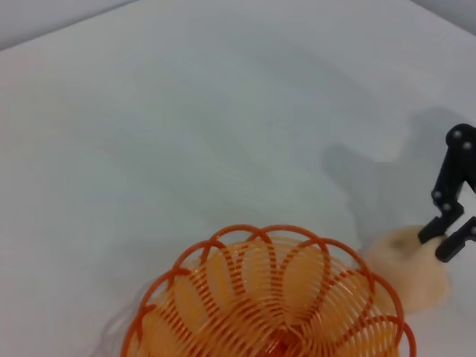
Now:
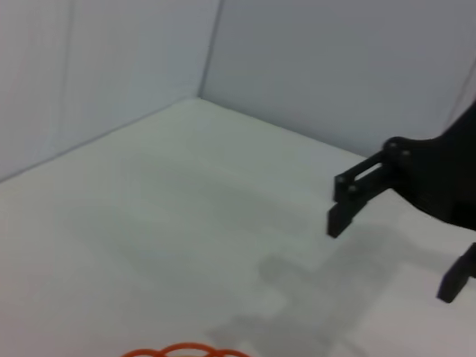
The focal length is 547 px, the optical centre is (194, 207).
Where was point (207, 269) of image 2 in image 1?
[304, 147]
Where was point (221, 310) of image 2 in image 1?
[316, 193]
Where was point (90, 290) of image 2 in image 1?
[183, 151]
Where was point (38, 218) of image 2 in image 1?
[133, 65]
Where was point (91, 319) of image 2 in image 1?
[183, 181]
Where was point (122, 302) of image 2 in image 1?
[215, 169]
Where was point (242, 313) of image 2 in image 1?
[337, 199]
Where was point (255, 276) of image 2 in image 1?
[355, 162]
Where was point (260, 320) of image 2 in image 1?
[355, 210]
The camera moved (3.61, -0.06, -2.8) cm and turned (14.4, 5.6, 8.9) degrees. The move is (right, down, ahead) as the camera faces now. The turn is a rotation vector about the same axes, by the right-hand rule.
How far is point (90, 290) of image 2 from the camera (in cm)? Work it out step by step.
Match in image 1: (183, 151)
Lens distortion: small
With the camera's turn undone = (183, 151) rotated by (-14.4, -5.6, -8.9) degrees = (131, 296)
Shift in x = 131 − 90 = 41 px
Pixels from centre = 131 − 194 = -63 px
Depth = (focal length × move right − pixels from centre × move ahead) / shift = (547 × 3.61 − (-63) × (-2.8)) / 41 = (1974.67 − 176.4) / 41 = 1798.27 / 41 = 43.9 cm
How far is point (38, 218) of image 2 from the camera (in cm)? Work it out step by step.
Match in image 1: (133, 65)
Lens distortion: small
With the camera's turn undone = (133, 65) rotated by (-14.4, -5.6, -8.9) degrees = (70, 219)
Shift in x = 70 − 38 = 32 px
Pixels from centre = 70 − 194 = -124 px
Depth = (focal length × move right − pixels from centre × move ahead) / shift = (547 × 3.61 − (-124) × (-2.8)) / 32 = (1974.67 − 347.2) / 32 = 1627.47 / 32 = 50.9 cm
